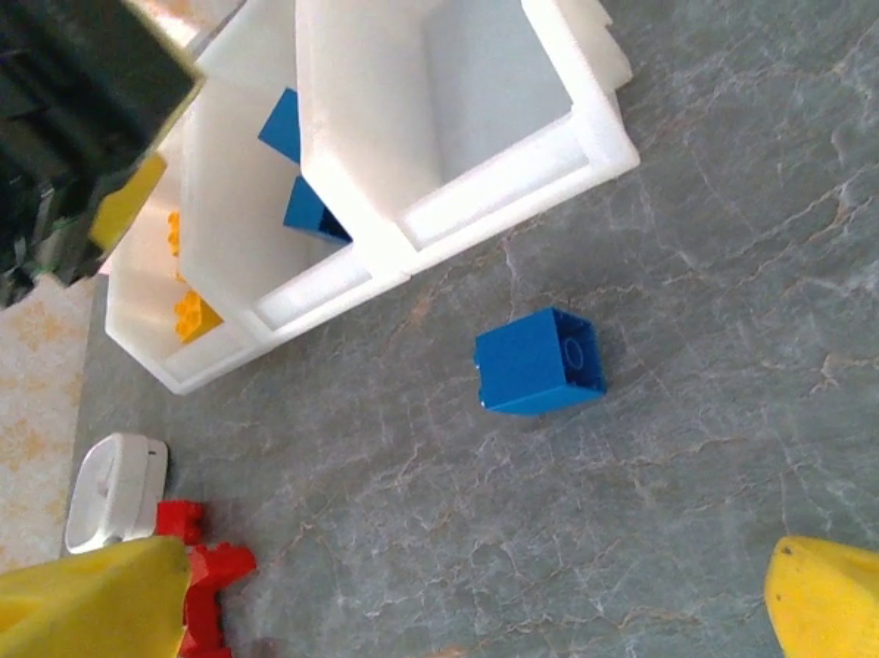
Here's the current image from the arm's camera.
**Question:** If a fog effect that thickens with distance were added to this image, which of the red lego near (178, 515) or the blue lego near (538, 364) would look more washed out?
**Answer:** The red lego

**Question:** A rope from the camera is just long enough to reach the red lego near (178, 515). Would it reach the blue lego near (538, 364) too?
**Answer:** Yes

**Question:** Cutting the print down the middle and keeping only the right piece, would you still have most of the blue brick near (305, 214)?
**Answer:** No

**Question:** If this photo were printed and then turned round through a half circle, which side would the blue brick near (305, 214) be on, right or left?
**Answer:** Right

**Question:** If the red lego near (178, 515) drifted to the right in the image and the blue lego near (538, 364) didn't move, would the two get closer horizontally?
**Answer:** Yes

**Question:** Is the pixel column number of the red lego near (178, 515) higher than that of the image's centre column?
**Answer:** No

